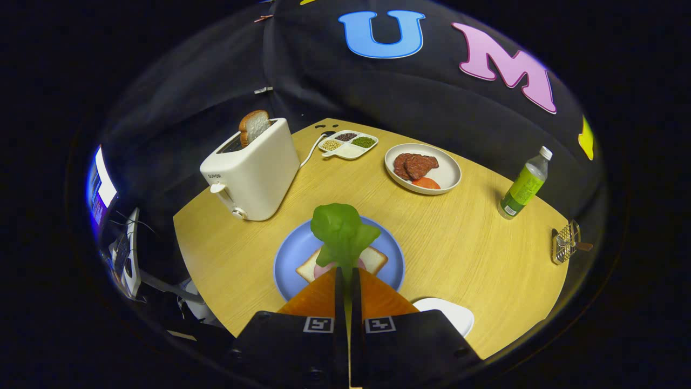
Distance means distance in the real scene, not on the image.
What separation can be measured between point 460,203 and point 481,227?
0.081 m

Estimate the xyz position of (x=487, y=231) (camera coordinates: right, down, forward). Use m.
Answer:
(0.285, 0.071, 0.283)

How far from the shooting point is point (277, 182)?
33.5cm

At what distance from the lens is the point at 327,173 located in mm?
432

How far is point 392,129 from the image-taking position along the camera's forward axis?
1.995 feet

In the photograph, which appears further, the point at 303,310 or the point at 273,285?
the point at 273,285

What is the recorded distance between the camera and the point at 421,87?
40.9 centimetres

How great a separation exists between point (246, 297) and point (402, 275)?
265 mm

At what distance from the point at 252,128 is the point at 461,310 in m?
0.512

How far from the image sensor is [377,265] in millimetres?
239

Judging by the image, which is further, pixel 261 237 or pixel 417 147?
pixel 417 147

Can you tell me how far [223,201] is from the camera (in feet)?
0.902

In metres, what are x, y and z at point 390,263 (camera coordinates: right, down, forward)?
(0.061, 0.110, 0.252)

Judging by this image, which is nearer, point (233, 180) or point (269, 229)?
point (233, 180)

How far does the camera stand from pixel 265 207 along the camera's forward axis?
1.018 feet

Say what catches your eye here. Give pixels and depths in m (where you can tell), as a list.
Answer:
- toaster [253, 173]: 0.259 m
- slice [252, 126]: 0.267 m
- bread [372, 257]: 0.245 m
- leafy greens [341, 234]
- blue plate [294, 249]: 0.269 m

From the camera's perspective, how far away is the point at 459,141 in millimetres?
472

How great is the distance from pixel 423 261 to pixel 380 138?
45.2 centimetres
